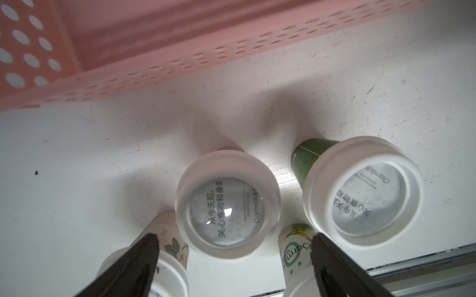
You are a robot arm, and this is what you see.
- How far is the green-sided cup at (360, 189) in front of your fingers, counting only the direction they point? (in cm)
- 2.0 centimeters.
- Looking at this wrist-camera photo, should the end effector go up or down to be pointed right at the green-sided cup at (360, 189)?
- Up.
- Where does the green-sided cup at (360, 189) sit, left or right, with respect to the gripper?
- Right.
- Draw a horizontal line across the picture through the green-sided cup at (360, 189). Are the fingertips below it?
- Yes.
